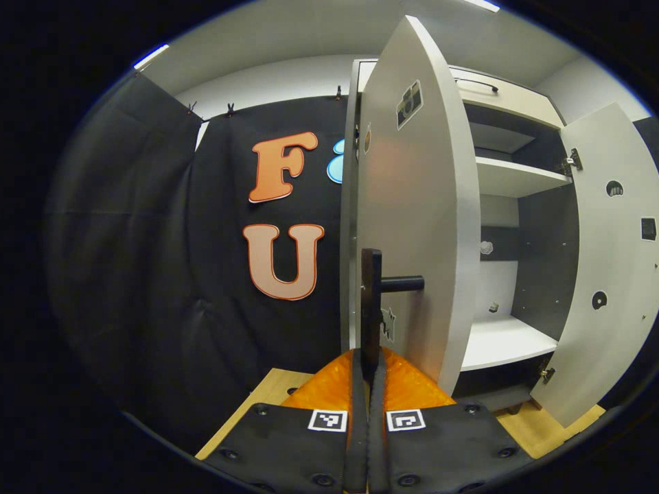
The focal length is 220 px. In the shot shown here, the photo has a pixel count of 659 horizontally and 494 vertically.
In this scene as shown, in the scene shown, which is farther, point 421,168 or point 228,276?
point 228,276

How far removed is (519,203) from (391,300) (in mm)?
644

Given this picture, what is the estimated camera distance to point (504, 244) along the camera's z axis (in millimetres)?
508

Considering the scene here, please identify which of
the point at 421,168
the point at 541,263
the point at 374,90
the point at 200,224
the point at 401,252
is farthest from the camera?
the point at 200,224

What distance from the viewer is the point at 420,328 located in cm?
12.2

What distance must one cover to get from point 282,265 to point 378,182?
2.297ft

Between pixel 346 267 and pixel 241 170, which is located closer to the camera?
pixel 346 267

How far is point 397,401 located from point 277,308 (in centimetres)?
87.2

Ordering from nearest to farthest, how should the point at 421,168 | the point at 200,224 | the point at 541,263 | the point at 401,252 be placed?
the point at 421,168
the point at 401,252
the point at 541,263
the point at 200,224

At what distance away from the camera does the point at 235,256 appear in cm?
87.7

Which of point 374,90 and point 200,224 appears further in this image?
point 200,224

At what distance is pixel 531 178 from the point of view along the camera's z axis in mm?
304

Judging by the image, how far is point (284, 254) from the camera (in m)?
0.85

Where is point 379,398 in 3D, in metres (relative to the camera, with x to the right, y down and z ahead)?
(0.018, 0.075, 0.072)

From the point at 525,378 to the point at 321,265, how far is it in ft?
2.78

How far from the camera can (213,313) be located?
2.707 feet

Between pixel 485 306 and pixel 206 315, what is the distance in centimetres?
106.1

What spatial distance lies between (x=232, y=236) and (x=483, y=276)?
951 mm

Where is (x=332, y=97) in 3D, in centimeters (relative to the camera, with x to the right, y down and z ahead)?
(-2.2, -80.4, 82.0)

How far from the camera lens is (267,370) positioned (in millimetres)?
916

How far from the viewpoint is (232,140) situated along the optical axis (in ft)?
2.81

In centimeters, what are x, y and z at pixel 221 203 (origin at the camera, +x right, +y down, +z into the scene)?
(-47.9, -21.3, 86.4)

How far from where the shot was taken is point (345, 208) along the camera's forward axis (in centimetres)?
31.9
